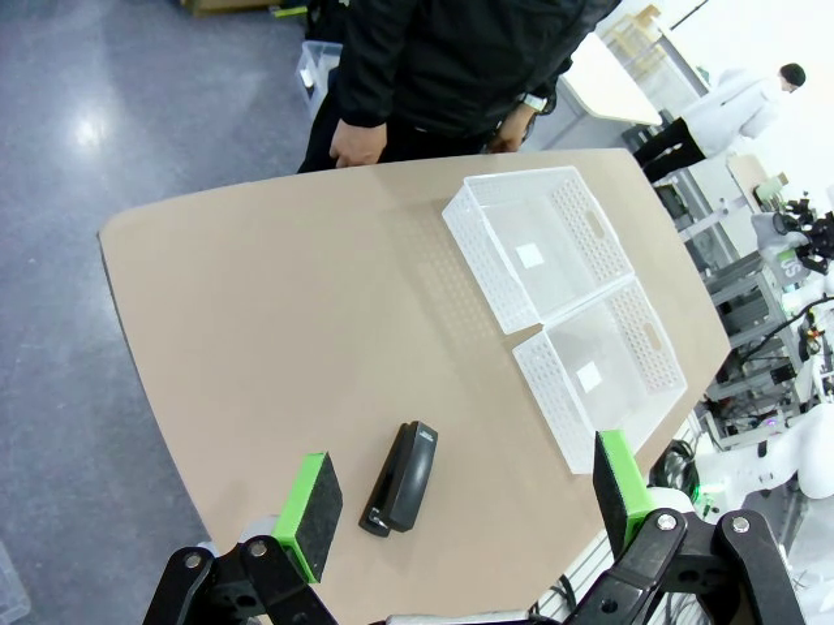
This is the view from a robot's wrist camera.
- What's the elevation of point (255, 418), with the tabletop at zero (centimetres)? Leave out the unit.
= 0.0
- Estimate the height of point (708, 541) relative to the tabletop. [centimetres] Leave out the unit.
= 39.4
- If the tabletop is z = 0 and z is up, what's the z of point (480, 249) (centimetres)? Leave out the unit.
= 3.7
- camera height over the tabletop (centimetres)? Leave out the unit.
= 44.3
